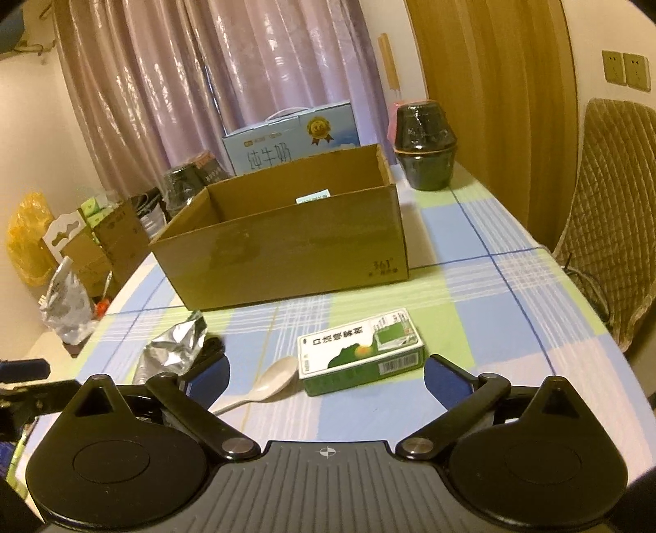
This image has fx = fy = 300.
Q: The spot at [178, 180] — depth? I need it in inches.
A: 23.1 inches
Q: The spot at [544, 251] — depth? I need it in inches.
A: 13.9 inches
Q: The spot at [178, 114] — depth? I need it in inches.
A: 51.6 inches
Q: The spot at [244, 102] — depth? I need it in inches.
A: 50.8 inches
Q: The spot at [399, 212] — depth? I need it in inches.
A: 12.8 inches
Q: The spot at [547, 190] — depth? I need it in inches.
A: 29.0 inches
